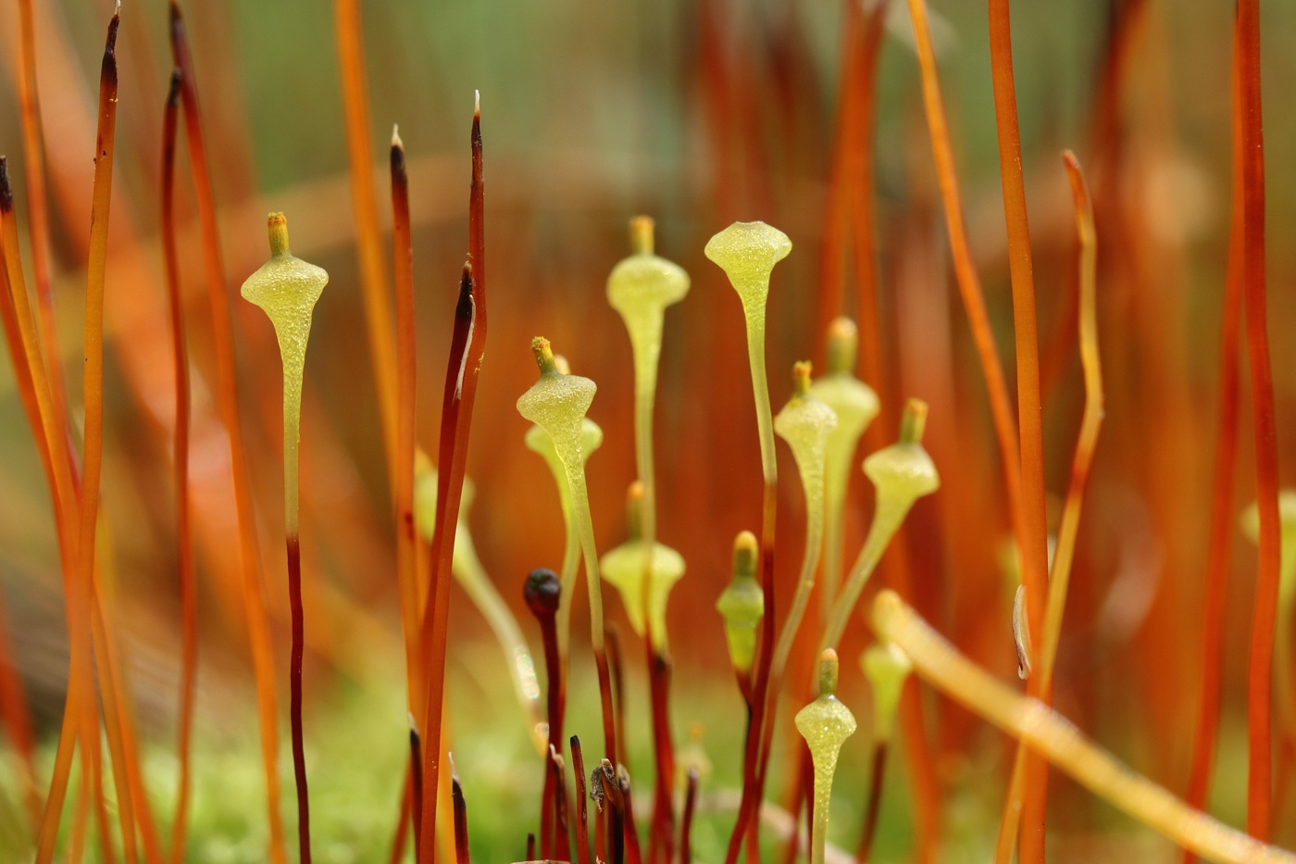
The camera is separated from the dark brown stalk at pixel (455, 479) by 0.035 m.
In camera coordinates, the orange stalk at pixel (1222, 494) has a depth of 0.040 m.
